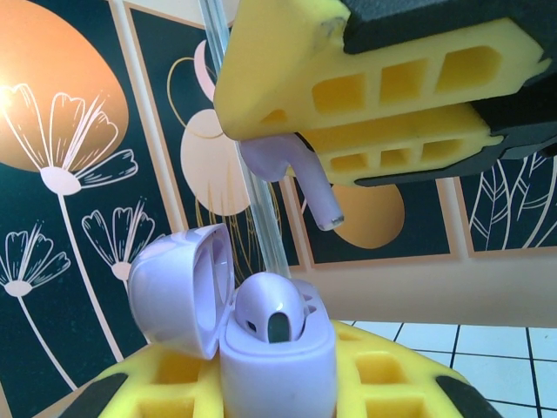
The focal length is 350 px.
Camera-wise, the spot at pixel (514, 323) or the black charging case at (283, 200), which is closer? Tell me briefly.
I can't see the black charging case here.
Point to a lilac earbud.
(315, 193)
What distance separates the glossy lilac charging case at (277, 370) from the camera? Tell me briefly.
The distance between the lens and the glossy lilac charging case at (277, 370) is 61 mm.
